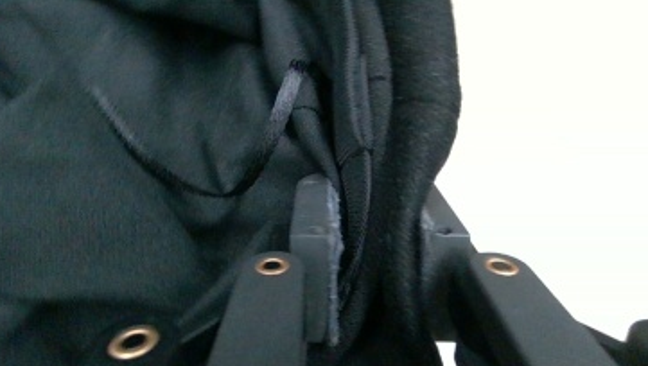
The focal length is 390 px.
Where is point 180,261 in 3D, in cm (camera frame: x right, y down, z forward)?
(-4.3, 2.4, 11.8)

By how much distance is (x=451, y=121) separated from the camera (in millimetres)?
84

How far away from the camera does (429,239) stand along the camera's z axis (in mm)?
76

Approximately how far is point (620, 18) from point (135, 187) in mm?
209

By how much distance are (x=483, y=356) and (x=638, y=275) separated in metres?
0.097

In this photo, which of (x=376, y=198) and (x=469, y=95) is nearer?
(x=376, y=198)

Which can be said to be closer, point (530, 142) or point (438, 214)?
point (438, 214)

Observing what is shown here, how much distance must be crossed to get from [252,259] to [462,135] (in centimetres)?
10.0

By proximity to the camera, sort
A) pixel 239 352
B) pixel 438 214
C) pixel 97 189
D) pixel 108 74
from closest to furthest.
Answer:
pixel 239 352, pixel 438 214, pixel 97 189, pixel 108 74

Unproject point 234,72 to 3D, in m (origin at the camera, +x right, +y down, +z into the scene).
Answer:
(-0.034, -0.042, 0.146)

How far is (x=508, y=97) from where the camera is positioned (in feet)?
0.491

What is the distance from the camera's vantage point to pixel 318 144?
99 mm

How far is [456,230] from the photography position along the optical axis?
0.077m

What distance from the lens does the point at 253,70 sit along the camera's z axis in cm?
14.4

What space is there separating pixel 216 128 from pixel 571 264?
12.8 cm

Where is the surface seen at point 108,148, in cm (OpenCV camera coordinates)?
(-7.5, -1.2, 13.5)

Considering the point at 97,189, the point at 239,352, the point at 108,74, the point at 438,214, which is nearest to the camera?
the point at 239,352

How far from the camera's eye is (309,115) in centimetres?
10.3

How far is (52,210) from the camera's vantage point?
118mm

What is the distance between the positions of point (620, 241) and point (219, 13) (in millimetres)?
163

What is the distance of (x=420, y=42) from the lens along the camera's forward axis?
8.6 centimetres

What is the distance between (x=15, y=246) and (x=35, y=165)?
0.027 meters

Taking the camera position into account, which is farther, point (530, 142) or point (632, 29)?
point (632, 29)
